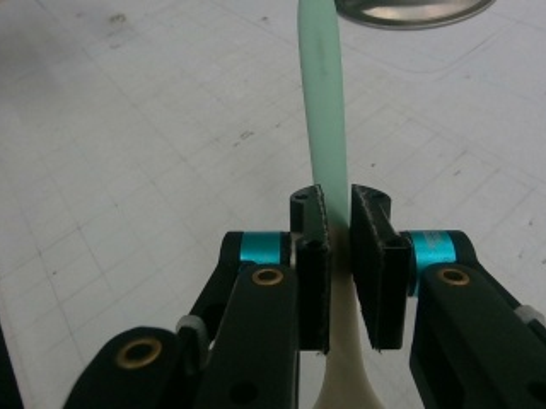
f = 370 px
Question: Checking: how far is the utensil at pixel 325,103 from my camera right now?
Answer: Roughly 9.8cm

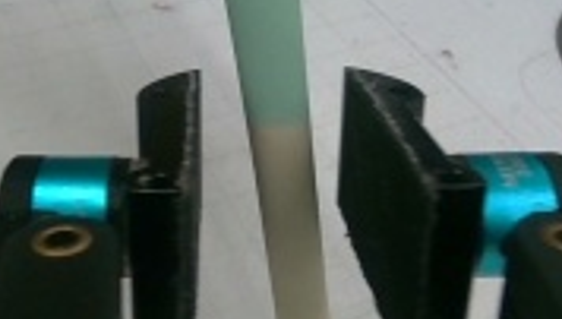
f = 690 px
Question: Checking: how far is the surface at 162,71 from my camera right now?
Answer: Roughly 29.2cm

